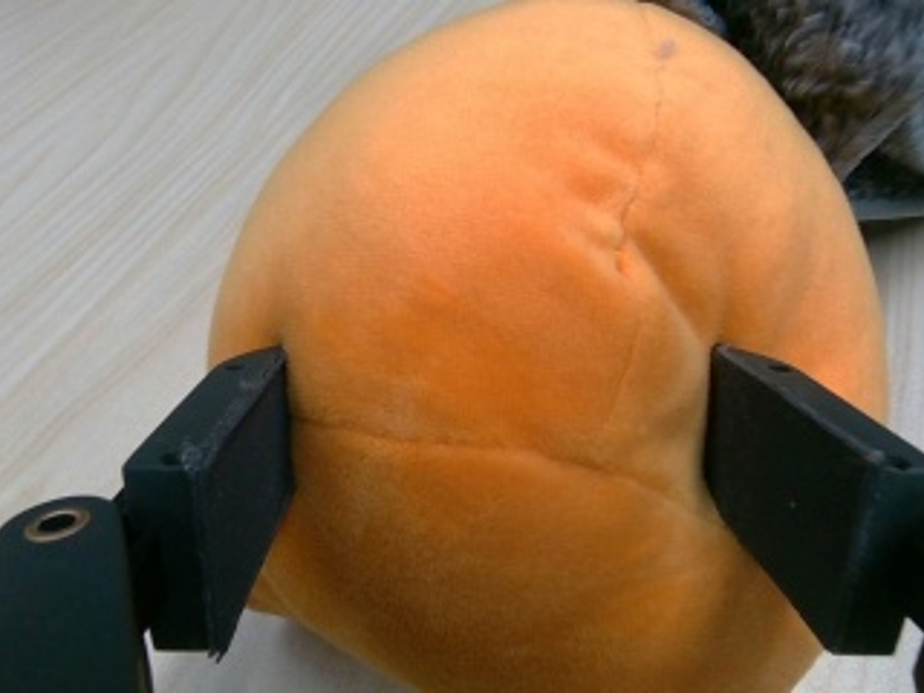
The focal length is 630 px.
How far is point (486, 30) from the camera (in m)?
0.091
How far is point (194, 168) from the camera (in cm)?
25.1
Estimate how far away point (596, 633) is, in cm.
8.4
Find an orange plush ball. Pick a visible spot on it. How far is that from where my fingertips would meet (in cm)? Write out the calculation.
Where the fingertips would meet: pixel (495, 388), depth ~ 11.4 cm
Orange plush ball: pixel (538, 359), depth ~ 8.0 cm
Ahead = object depth - fingertip depth = 8.0 - 11.4 = -3.4 cm
Right of the fingertips ~ 0.3 cm
Down from the fingertips ~ -0.6 cm
Straight-line distance = sqrt(ahead**2 + right**2 + down**2) = sqrt((-3.4)**2 + 0.3**2 + (-0.6)**2) = 3.5 cm
